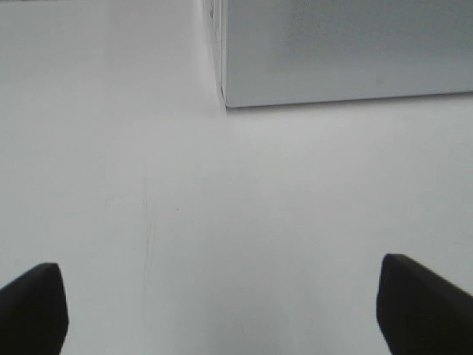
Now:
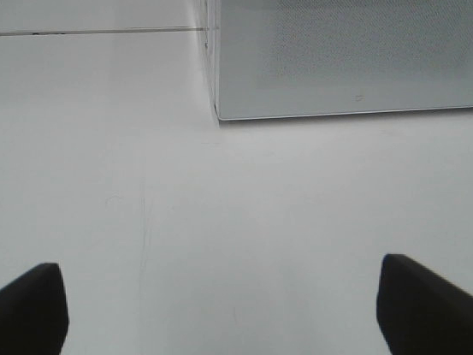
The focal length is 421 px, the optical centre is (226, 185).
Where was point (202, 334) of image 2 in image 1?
[208, 347]
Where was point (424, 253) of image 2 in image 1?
[444, 259]
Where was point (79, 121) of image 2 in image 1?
[74, 105]
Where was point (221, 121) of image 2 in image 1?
[228, 108]
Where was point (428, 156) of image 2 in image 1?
[451, 146]
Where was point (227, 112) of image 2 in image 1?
[234, 99]
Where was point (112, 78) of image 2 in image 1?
[109, 53]
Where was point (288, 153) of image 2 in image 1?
[300, 143]
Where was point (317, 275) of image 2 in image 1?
[329, 283]
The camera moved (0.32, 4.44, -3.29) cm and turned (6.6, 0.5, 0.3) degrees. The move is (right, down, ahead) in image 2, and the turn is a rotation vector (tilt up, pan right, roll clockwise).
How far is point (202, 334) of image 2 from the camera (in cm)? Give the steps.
In image 1: (208, 347)
Lens distortion: small
Corrected for the turn = (208, 347) rotated by (-6.6, -0.5, -0.3) degrees = (204, 406)
Parallax in y = 406 − 334 = 72 px
Pixels from centre = 406 − 185 = 221 px
Depth = (focal length × move down − pixels from centre × move ahead) ÷ parallax = (421 × 4.44 − 221 × (-3.29)) ÷ 72 = (1869.24 − (-727.09)) ÷ 72 = 2596.33 ÷ 72 = 36.1 cm
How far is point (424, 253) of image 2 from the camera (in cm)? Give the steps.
In image 1: (444, 259)
Lens distortion: small
Corrected for the turn = (444, 259) rotated by (-6.6, -0.5, -0.3) degrees = (446, 309)
Parallax in y = 309 − 253 = 56 px
Pixels from centre = 309 − 185 = 124 px
Depth = (focal length × move down − pixels from centre × move ahead) ÷ parallax = (421 × 4.44 − 124 × (-3.29)) ÷ 56 = (1869.24 − (-407.96)) ÷ 56 = 2277.2 ÷ 56 = 40.7 cm
